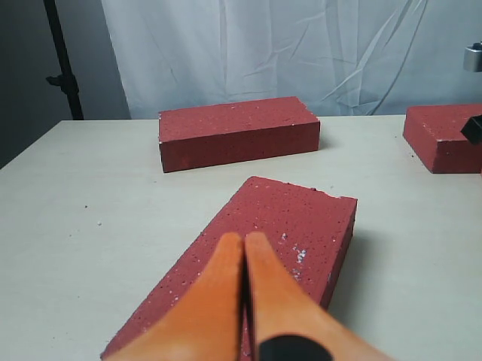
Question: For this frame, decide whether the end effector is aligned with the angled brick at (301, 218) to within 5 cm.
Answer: no

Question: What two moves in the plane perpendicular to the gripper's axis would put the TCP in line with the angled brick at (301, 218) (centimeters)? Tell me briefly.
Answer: Move 5.8 cm right and 10.3 cm down.

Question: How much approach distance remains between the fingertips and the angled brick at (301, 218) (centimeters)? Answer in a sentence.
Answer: Along where the gripper points, the separation between its tips and the angled brick at (301, 218) is 21.5 cm.

